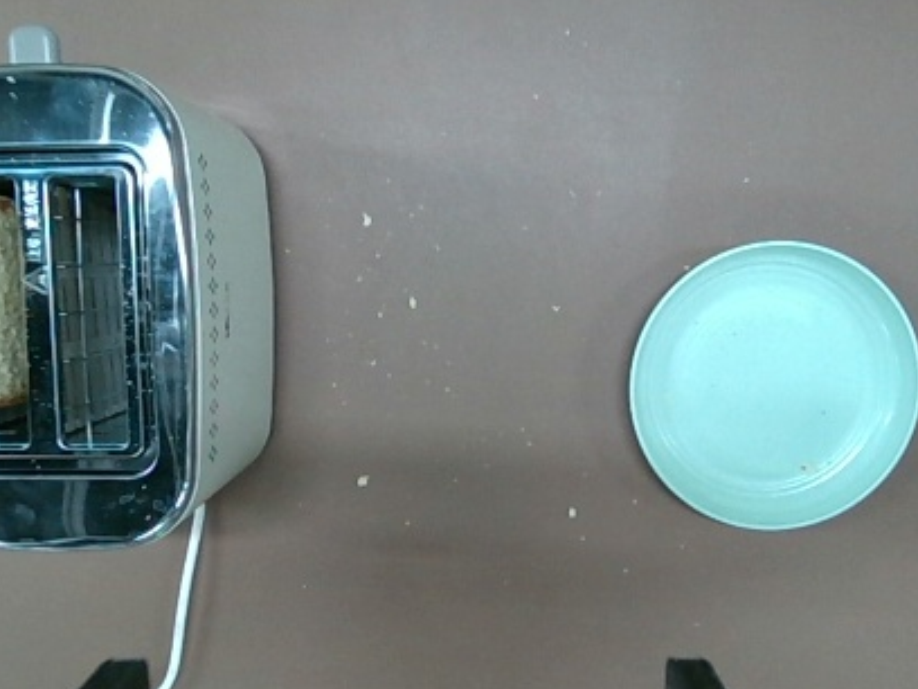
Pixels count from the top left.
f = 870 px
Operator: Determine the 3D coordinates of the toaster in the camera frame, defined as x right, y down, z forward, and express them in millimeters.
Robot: -160, -74, 427
